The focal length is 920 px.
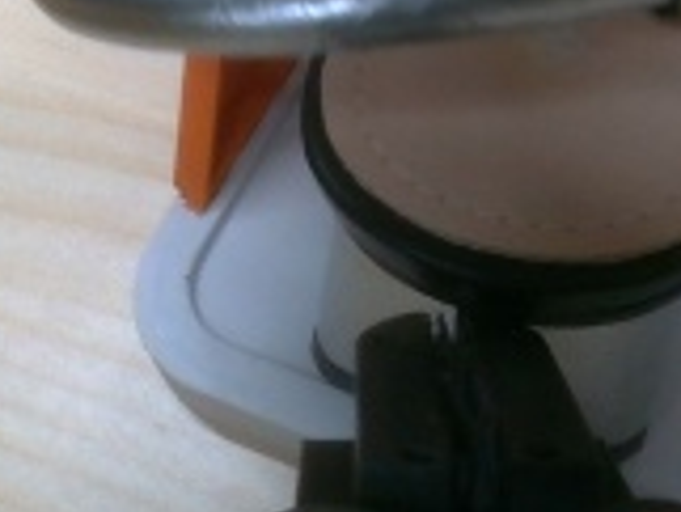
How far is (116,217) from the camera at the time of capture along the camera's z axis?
0.17m

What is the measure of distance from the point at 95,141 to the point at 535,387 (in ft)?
0.41

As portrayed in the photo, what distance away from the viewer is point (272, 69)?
0.539ft

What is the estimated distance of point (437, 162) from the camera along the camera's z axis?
0.08m

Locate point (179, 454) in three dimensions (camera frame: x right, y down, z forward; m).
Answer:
(-0.026, 0.032, 0.148)

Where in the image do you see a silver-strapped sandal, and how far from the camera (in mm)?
(543,137), 79 mm

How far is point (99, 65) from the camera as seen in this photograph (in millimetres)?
192

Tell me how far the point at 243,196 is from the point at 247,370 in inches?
1.27

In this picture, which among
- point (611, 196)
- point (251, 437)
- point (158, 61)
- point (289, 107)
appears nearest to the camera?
point (611, 196)

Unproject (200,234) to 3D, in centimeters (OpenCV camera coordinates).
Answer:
(-2.3, -0.3, 15.6)

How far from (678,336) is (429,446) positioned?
0.249 feet

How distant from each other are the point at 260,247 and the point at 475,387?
76 millimetres

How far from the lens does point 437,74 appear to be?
0.08 metres

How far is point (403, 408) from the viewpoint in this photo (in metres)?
0.08

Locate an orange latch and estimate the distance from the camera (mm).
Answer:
[230, 90], 154 mm

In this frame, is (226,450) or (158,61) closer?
(226,450)

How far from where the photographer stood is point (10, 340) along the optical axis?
162 mm

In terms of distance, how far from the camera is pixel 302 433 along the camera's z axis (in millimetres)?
137

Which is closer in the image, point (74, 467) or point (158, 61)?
point (74, 467)
